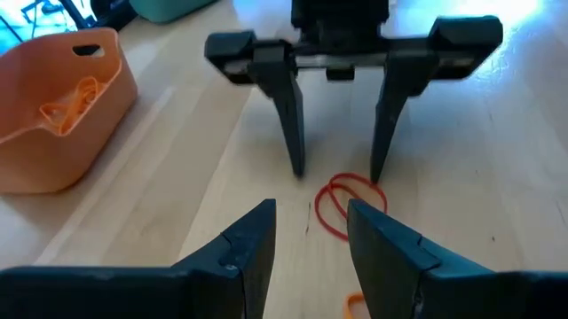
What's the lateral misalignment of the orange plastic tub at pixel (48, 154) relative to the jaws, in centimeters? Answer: Left: 16.9cm
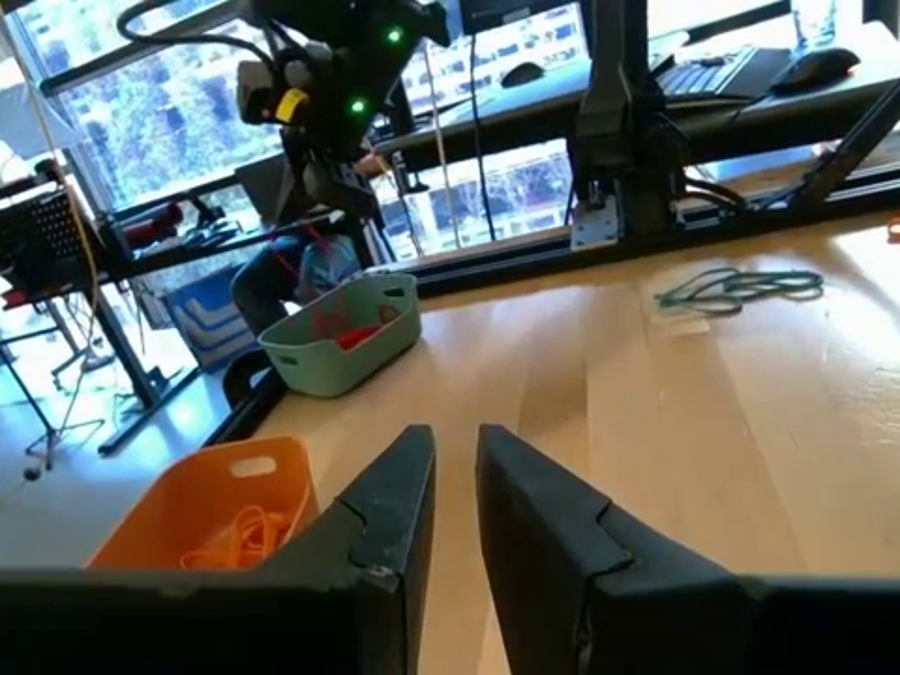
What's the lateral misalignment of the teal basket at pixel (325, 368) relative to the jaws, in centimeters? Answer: Left: 7.9cm
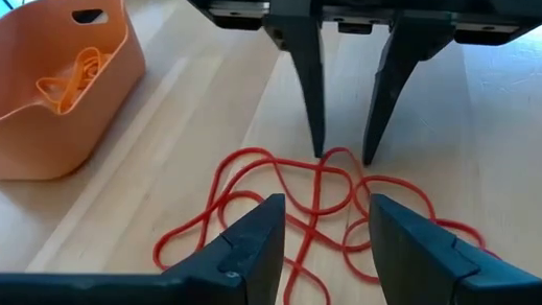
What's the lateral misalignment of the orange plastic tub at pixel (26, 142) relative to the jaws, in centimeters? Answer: Left: 16.3cm
